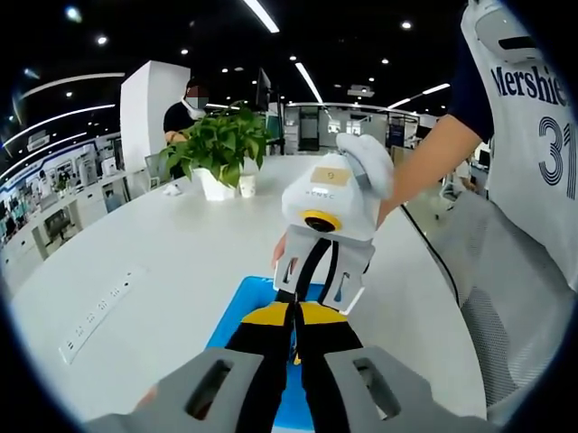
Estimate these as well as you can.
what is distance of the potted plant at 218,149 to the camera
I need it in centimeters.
51
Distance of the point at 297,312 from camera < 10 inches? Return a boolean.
True
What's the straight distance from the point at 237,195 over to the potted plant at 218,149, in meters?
0.21
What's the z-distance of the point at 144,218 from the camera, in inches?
21
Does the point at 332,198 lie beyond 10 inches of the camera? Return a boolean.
False
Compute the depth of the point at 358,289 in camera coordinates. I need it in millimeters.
149
